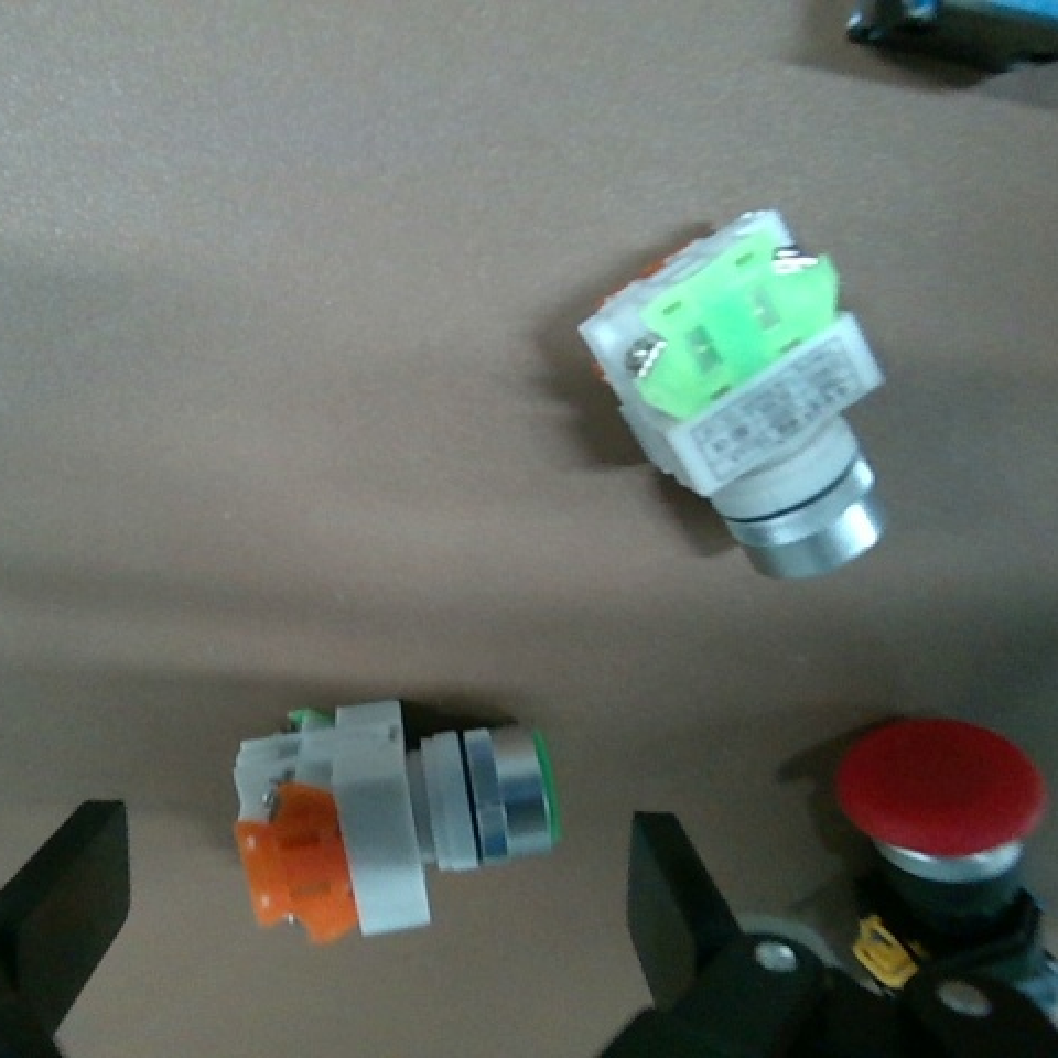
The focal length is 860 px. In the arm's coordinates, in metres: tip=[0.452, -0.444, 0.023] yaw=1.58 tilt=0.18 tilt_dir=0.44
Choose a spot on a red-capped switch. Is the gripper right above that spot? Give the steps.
Red-capped switch: at (940, 805)
Going straight down, the gripper lands at: (381, 861)
Gap right in the image ≈ 0.113 m
Gap up in the image ≈ 0.004 m
Image right, in the arm's axes = (cos(yaw), sin(yaw)) = (cos(1.58), sin(1.58)) = (-0.009, 1.000)
Image up, in the arm's axes = (-sin(yaw), cos(yaw)) = (-1.000, -0.009)
Move = gap right * image right + gap up * image up = 0.113 * (-0.009, 1.000) + 0.004 * (-1.000, -0.009) = (-0.005, 0.113) m
Target = tip + move = (0.452, -0.444) + (-0.005, 0.113) = (0.447, -0.331) m
Distance to move = sqrt((-0.005)^2 + 0.113^2) = 0.113 m
Lined up (within 0.02 m)? 0.113 >= 0.02, so no
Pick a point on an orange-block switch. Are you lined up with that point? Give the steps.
Orange-block switch: at (375, 818)
Going straight down, the gripper lands at: (381, 861)
Gap right in the image ≈ -0.001 m
Gap up in the image ≈ 0.010 m
Image right, in the arm's axes = (cos(yaw), sin(yaw)) = (cos(1.58), sin(1.58)) = (-0.009, 1.000)
Image up, in the arm's axes = (-sin(yaw), cos(yaw)) = (-1.000, -0.009)
Move = gap right * image right + gap up * image up = -0.001 * (-0.009, 1.000) + 0.010 * (-1.000, -0.009) = (-0.010, -0.001) m
Target = tip + move = (0.452, -0.444) + (-0.010, -0.001) = (0.442, -0.445) m
Distance to move = sqrt((-0.010)^2 + (-0.001)^2) = 0.010 m
Lined up (within 0.02 m)? 0.010 < 0.02, so yes
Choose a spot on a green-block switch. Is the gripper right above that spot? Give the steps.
Green-block switch: at (739, 400)
Going straight down, the gripper lands at: (381, 861)
Gap right in the image ≈ 0.061 m
Gap up in the image ≈ 0.087 m
Image right, in the arm's axes = (cos(yaw), sin(yaw)) = (cos(1.58), sin(1.58)) = (-0.009, 1.000)
Image up, in the arm's axes = (-sin(yaw), cos(yaw)) = (-1.000, -0.009)
Move = gap right * image right + gap up * image up = 0.061 * (-0.009, 1.000) + 0.087 * (-1.000, -0.009) = (-0.088, 0.060) m
Target = tip + move = (0.452, -0.444) + (-0.088, 0.060) = (0.364, -0.384) m
Distance to move = sqrt((-0.088)^2 + 0.060^2) = 0.107 m
Lined up (within 0.02 m)? 0.107 >= 0.02, so no
